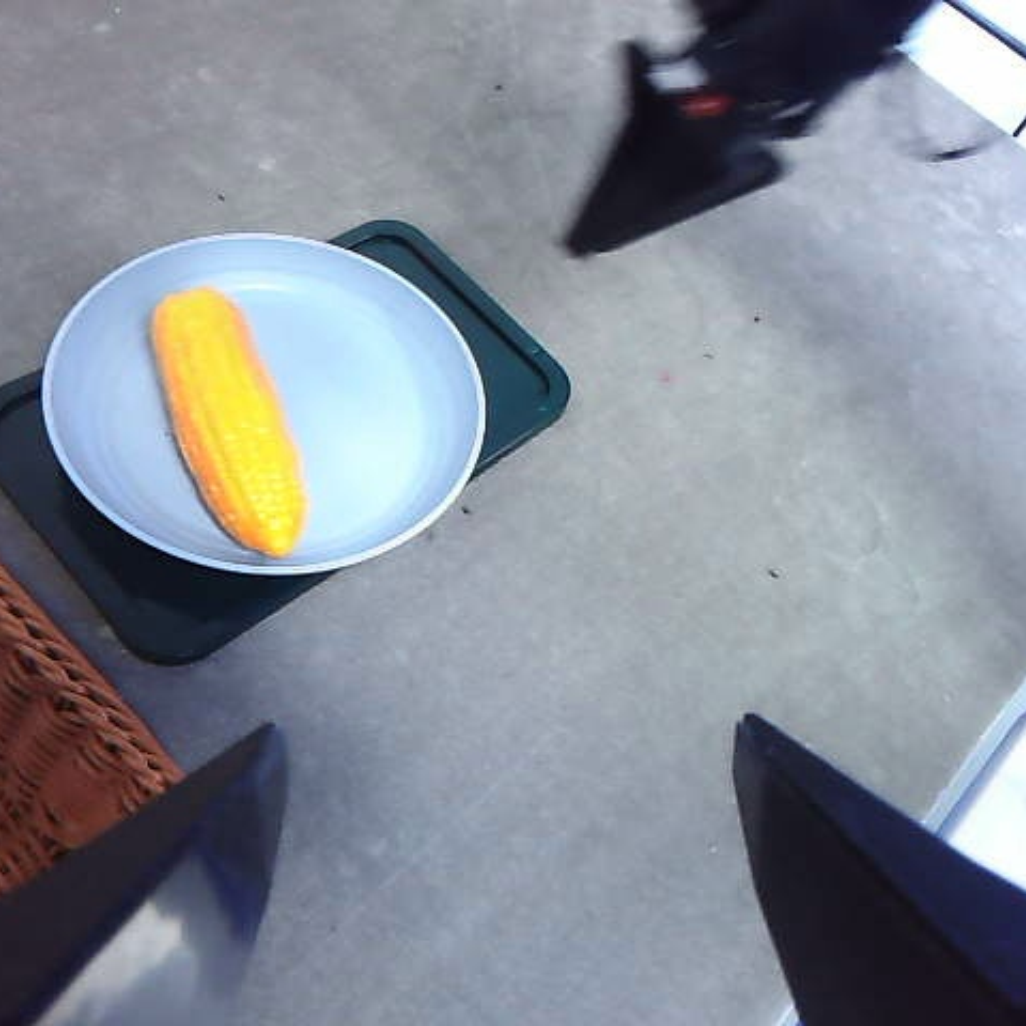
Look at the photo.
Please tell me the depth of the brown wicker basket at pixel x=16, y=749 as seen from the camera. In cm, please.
35.7 cm
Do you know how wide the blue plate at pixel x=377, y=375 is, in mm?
203 mm
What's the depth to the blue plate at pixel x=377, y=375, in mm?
519 mm
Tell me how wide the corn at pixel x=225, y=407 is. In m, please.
0.049 m
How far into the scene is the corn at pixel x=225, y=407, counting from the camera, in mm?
447 mm
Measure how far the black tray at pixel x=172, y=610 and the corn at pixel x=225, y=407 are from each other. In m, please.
0.096 m
